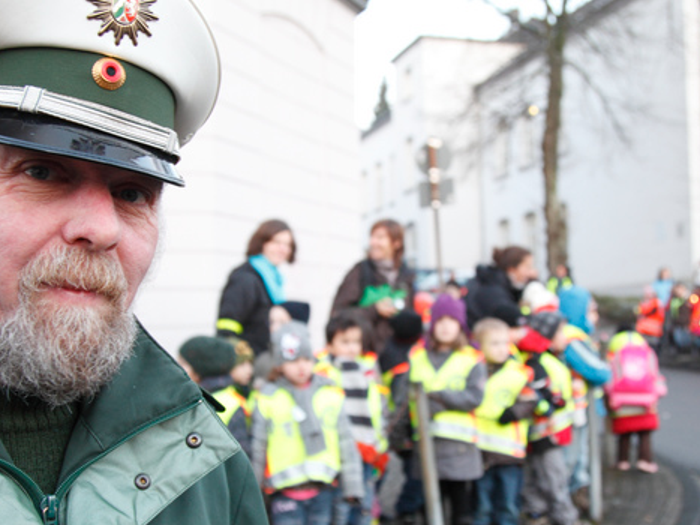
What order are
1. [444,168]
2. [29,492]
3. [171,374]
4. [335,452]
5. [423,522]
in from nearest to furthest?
1. [29,492]
2. [171,374]
3. [335,452]
4. [423,522]
5. [444,168]

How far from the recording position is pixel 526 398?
5.65 m

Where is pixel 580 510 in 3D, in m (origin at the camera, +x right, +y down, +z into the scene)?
(1.88, 2.02, 6.74)

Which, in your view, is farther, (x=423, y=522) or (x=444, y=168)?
(x=444, y=168)

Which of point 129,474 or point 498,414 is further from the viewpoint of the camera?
point 498,414

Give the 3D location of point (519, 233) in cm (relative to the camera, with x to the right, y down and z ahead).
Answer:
(779, -132, 3874)

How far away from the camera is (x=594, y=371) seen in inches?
262

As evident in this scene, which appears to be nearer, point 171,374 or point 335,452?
point 171,374

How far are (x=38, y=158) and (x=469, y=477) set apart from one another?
14.7ft

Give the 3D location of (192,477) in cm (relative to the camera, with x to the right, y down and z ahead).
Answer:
(-25, 35, 136)

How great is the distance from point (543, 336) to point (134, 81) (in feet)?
17.3

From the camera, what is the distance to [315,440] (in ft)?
15.6

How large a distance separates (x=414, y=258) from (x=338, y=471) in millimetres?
39202

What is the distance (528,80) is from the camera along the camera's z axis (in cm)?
2209

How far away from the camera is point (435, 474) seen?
16.6ft

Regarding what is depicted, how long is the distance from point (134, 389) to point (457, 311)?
4528mm

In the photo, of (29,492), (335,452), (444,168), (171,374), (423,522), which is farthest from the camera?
(444,168)

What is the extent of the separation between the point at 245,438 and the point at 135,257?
3593 mm

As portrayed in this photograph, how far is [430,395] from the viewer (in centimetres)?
548

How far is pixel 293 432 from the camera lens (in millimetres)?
4754

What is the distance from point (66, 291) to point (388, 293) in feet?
16.8

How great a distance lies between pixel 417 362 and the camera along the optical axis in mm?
5614

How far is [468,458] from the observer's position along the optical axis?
539 cm
